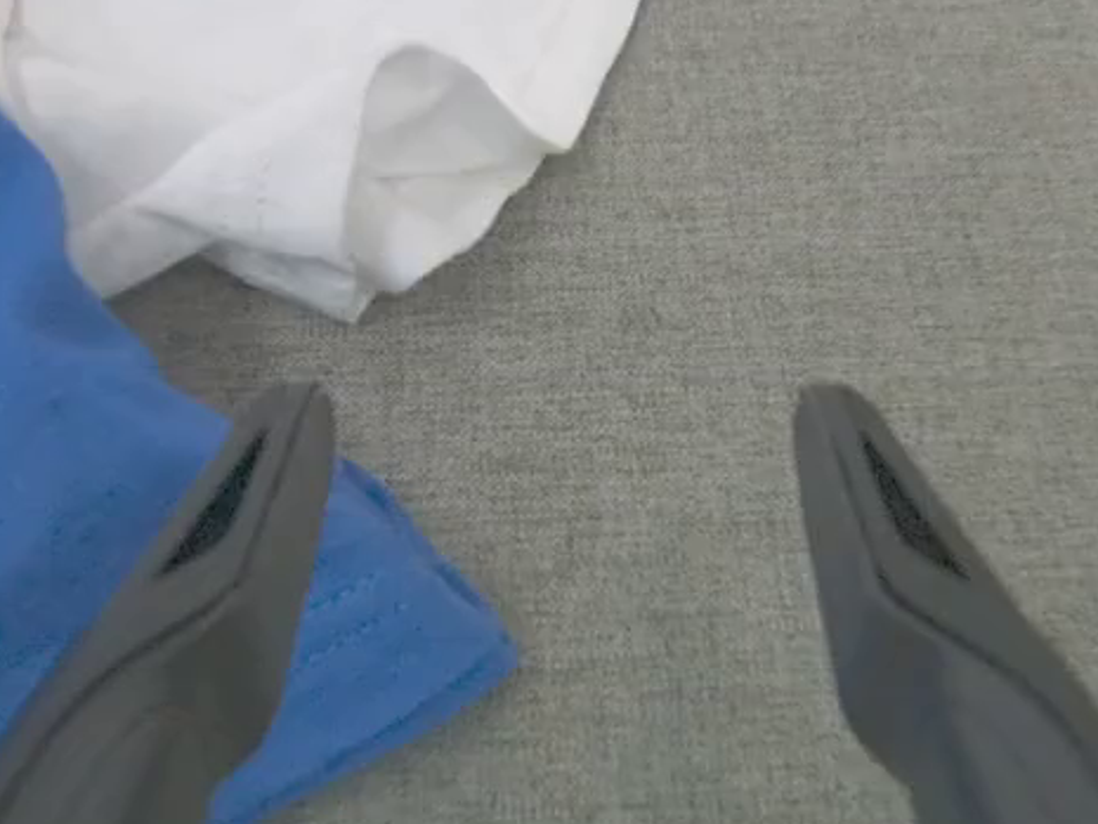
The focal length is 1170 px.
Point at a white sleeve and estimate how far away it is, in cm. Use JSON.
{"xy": [317, 97], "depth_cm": 16.3}
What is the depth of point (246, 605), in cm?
8.3
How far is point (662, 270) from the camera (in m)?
0.189
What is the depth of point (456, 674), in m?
0.150
